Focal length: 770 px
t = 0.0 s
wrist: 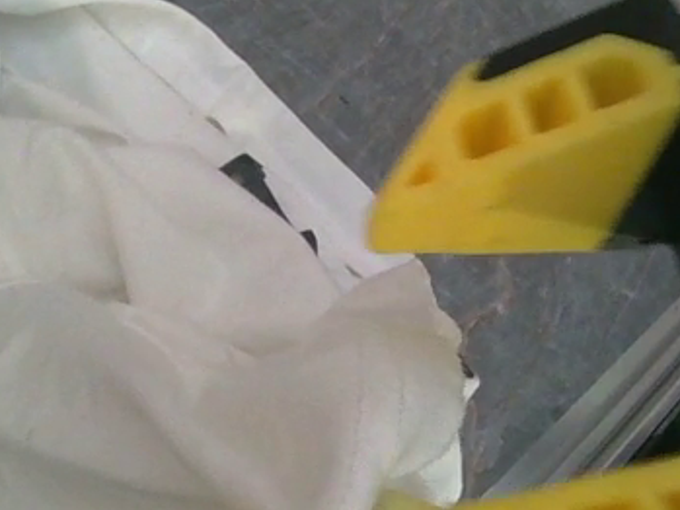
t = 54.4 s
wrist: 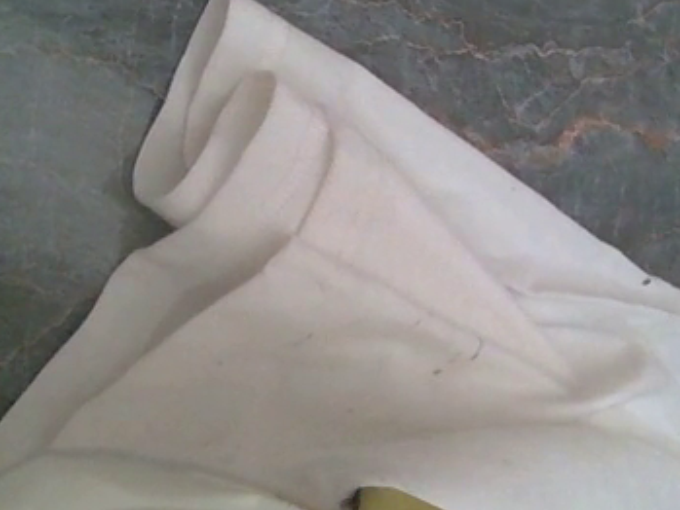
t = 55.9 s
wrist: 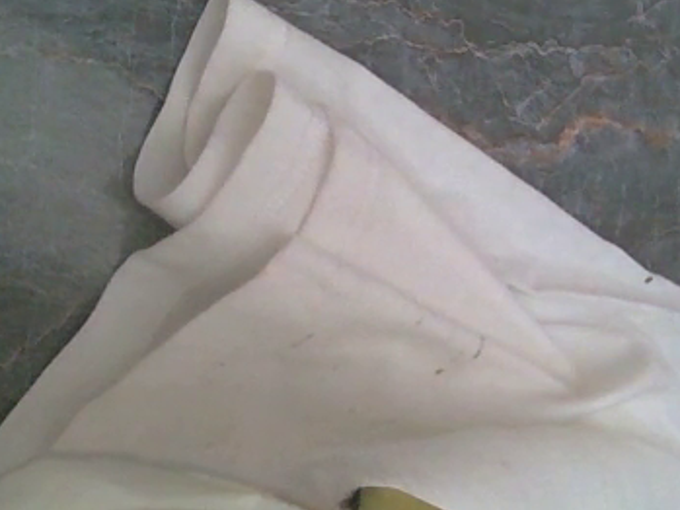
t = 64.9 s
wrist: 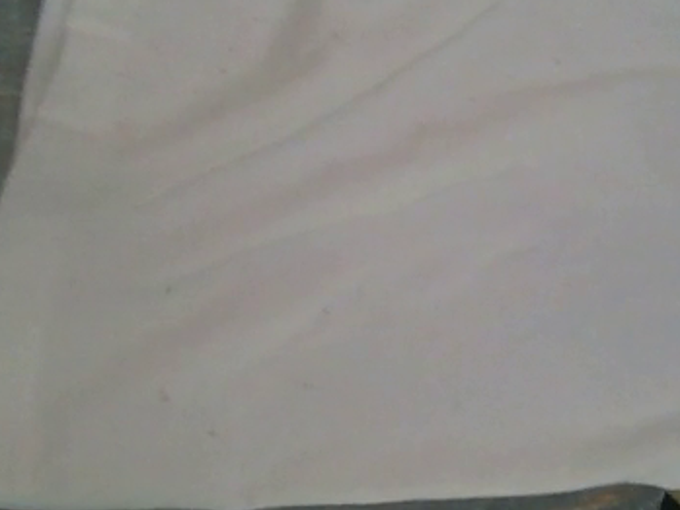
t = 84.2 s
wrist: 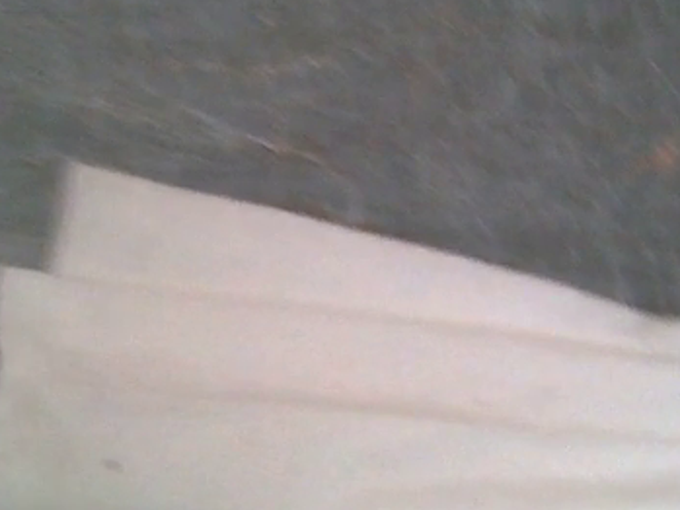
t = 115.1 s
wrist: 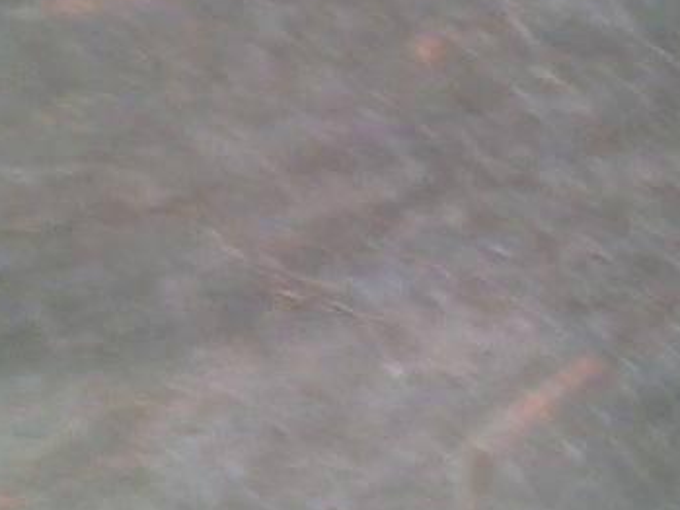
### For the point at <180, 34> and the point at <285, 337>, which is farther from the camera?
The point at <180, 34> is further away.

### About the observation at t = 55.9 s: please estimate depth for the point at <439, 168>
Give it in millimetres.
I'd estimate 254 millimetres.

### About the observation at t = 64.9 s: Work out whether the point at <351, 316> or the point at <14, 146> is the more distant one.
The point at <351, 316> lies farther out.

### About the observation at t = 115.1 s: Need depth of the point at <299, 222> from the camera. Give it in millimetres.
The camera is 317 millimetres from the point at <299, 222>.

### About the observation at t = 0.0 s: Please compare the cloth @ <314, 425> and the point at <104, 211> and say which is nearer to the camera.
The cloth @ <314, 425> is closer.

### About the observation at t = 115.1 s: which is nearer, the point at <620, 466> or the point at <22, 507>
The point at <22, 507> is closest.

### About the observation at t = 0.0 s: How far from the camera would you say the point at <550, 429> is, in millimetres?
450 millimetres or so.

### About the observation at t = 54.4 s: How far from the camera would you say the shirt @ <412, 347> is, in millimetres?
245 millimetres or so.

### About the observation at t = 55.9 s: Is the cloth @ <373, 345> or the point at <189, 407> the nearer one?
That's the point at <189, 407>.

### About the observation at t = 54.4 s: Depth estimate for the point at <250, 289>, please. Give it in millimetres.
205 millimetres.

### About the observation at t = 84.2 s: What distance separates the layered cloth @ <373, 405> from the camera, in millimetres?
It's roughly 229 millimetres from the lens.

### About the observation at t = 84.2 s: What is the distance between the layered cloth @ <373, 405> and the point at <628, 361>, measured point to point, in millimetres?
Roughly 107 millimetres.

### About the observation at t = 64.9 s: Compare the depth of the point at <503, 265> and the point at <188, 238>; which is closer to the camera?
The closer one is the point at <188, 238>.

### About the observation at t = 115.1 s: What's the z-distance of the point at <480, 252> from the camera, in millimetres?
Close to 334 millimetres.

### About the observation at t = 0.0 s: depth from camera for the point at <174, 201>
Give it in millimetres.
I'd estimate 300 millimetres.

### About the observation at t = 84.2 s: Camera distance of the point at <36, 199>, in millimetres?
Roughly 199 millimetres from the viewpoint.

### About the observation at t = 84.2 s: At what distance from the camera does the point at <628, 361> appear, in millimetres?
About 278 millimetres.

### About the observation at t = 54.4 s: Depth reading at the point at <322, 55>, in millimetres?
Looks like 217 millimetres.

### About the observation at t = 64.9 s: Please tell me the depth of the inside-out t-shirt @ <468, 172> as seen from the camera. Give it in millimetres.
The depth is 303 millimetres.

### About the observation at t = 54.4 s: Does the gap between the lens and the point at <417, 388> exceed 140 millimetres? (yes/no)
yes

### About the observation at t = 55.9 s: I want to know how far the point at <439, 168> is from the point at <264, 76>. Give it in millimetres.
The distance is about 77 millimetres.

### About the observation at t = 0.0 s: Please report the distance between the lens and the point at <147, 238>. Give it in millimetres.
283 millimetres, roughly.

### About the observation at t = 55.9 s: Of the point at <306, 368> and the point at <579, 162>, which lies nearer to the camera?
The point at <306, 368> is closer to the camera.

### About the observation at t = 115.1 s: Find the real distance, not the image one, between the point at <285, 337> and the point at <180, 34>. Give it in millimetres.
Just about 148 millimetres.

